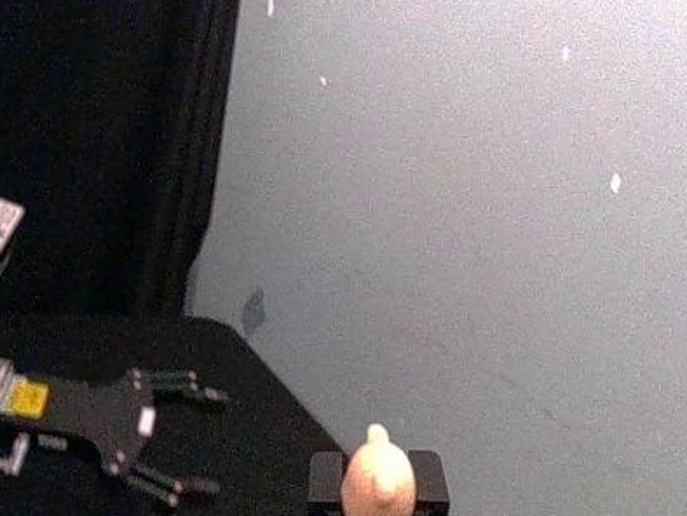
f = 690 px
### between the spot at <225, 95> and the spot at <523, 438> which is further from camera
spot at <225, 95>

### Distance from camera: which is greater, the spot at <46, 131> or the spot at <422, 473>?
spot at <46, 131>

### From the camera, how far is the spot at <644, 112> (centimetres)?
47.6

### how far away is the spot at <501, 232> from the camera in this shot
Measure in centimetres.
58.2

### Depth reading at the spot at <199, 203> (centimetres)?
106.6

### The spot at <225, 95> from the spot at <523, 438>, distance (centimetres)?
70.5

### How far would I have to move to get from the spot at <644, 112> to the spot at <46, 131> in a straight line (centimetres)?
78.5

